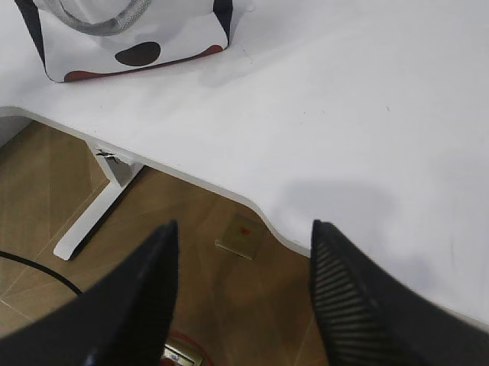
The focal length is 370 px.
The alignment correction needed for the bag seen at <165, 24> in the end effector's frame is 8.5 cm left and 4.4 cm up.
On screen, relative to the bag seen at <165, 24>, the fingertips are lower.
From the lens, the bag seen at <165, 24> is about 45.1 cm away.
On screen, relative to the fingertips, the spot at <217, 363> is lower.
